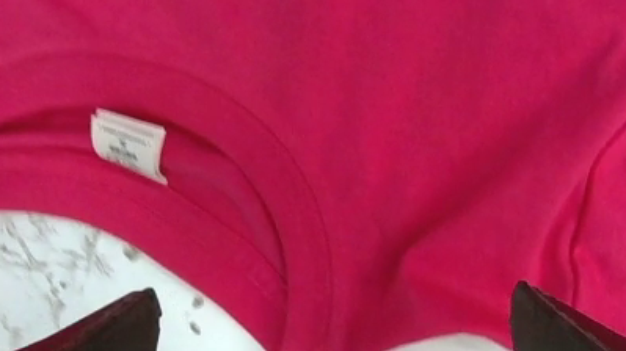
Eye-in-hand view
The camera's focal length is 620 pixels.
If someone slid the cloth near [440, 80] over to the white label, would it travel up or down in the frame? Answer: Down
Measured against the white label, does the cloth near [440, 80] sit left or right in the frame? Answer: Right
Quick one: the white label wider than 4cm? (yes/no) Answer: No
